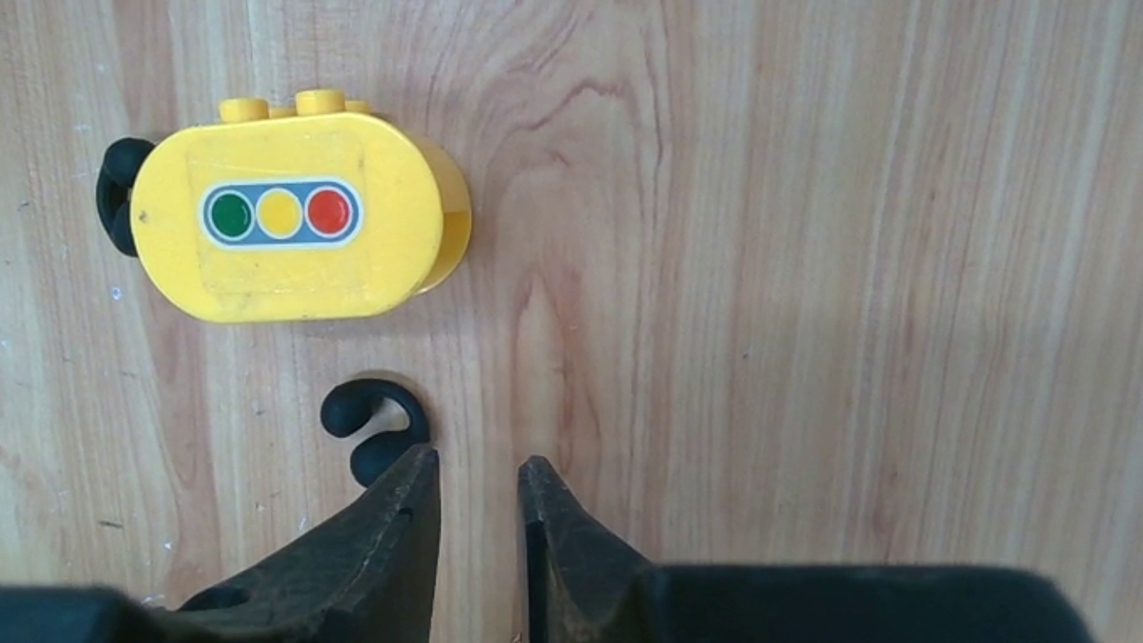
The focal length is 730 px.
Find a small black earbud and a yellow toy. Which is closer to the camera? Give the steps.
Small black earbud: at (111, 194), depth ≈ 17.0 cm
Yellow toy: at (295, 207), depth ≈ 13.6 cm
Depths: 13.6 < 17.0
Closer to the camera: yellow toy
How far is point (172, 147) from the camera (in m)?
0.14
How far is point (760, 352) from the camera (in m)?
0.16
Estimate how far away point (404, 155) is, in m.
0.13
